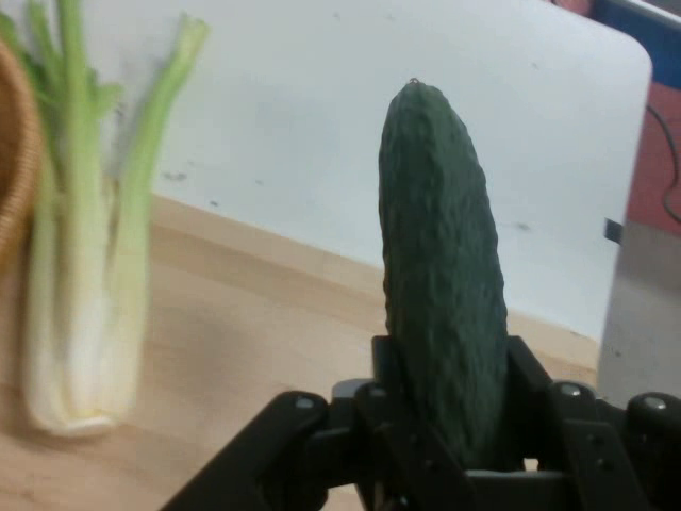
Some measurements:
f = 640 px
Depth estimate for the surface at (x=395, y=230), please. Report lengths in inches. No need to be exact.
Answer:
7
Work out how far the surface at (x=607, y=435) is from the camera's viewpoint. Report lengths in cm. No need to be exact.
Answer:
11
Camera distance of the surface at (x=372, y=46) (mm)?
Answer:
504
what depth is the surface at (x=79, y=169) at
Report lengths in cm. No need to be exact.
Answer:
38
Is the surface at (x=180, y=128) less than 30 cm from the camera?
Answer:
No
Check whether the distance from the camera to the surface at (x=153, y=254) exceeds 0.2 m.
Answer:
Yes
